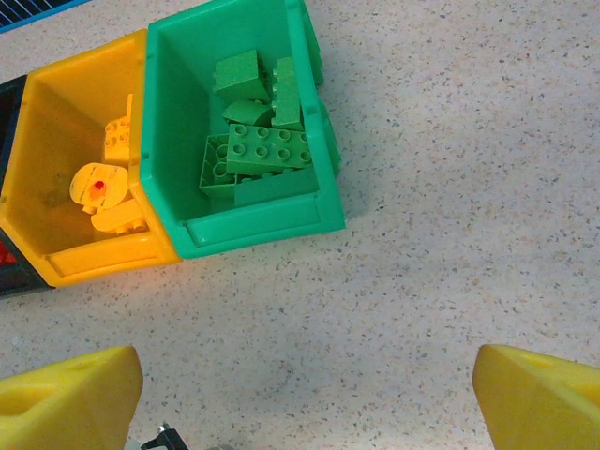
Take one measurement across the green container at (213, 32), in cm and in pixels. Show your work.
Physical span ≈ 12.3 cm
Edges: (142, 140), (324, 107)
Span in the image = √((324 - 142)² + (140 - 107)²) = 185 px
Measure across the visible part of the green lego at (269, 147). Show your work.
Physical span ≈ 3.4 cm
Edges: (267, 173), (272, 128)
Span in the image = √((272 - 267)² + (173 - 128)²) = 45 px
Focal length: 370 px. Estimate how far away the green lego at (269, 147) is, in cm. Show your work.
Distance from the camera = focal length · physical span / span in the image = 370 · 3.4 / 45 = 28.0 cm
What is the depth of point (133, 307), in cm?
30.0
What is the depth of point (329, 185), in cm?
22.4
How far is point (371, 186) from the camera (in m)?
0.273
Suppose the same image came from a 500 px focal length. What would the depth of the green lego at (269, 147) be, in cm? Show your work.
Distance from the camera = focal length · physical span / span in the image = 500 · 3.4 / 45 = 37.8 cm
